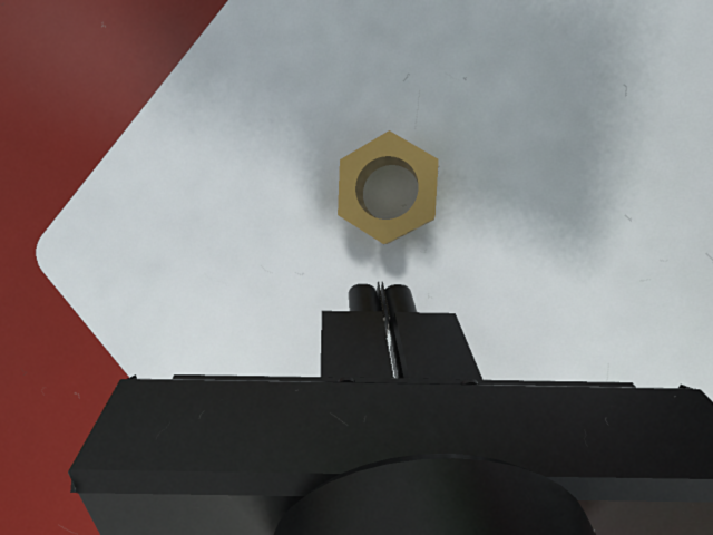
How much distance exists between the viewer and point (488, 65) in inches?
6.87

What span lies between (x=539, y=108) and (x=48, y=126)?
24.2 centimetres

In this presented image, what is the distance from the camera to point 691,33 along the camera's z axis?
0.163 meters

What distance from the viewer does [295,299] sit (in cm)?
19.5

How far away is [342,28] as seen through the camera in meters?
0.183

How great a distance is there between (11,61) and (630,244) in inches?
12.38

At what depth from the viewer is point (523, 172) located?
0.175 m

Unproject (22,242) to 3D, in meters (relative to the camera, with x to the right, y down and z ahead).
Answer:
(-0.187, -0.014, 0.219)

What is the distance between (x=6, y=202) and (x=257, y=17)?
173 millimetres

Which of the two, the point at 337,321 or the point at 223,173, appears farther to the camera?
the point at 223,173

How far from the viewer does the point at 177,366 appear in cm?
20.8

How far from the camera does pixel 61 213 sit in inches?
8.39

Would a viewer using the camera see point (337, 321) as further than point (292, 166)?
No

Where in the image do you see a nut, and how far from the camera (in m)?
(370, 163), 0.167 m

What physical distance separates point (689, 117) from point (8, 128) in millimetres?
321

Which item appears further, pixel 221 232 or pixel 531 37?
pixel 221 232

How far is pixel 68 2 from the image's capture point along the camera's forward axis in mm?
204

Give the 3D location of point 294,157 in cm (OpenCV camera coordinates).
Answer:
(-2.9, -5.1, 19.0)
